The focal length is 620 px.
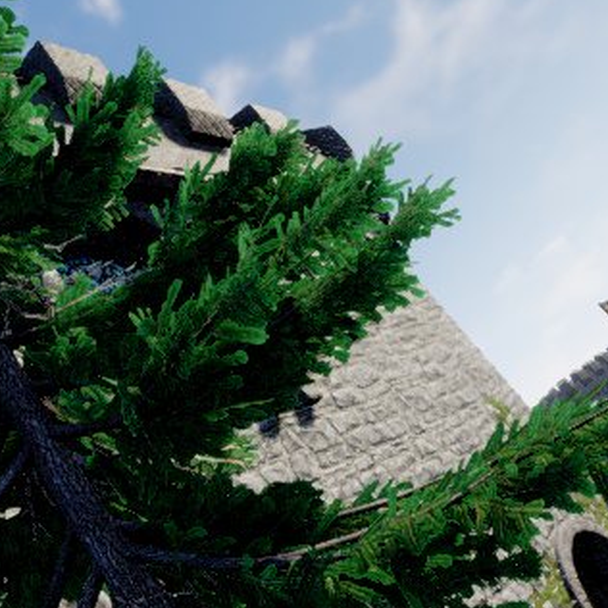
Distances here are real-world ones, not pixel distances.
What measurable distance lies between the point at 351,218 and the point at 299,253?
0.91 ft

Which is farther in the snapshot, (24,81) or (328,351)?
(24,81)

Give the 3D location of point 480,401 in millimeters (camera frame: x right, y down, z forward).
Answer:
(4255, 2351, 14510)

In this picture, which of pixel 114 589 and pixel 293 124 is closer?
pixel 114 589

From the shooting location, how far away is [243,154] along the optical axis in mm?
3568

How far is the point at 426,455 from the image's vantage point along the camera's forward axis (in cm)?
1165

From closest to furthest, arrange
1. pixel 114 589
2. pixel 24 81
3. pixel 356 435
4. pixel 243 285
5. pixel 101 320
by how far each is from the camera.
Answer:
pixel 243 285 < pixel 114 589 < pixel 101 320 < pixel 356 435 < pixel 24 81

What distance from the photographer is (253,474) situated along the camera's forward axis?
8.88 m

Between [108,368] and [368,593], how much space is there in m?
1.82

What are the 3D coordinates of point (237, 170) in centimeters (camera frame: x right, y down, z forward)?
(-37, -76, 355)

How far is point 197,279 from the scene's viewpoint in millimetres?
3483

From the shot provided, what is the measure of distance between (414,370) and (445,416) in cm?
128

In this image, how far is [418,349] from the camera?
48.0 feet

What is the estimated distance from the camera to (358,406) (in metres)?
11.5

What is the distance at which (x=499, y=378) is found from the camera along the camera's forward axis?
633 inches

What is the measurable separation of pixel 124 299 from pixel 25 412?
80 centimetres

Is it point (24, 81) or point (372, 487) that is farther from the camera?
point (24, 81)

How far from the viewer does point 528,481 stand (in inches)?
73.5

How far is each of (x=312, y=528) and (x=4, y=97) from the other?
2.79m

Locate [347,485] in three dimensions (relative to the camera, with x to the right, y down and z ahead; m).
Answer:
(0.72, 2.93, 9.81)

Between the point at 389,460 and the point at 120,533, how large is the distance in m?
8.31

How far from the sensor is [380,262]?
2.57m

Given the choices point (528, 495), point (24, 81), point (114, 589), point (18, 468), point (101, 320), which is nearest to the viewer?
point (528, 495)
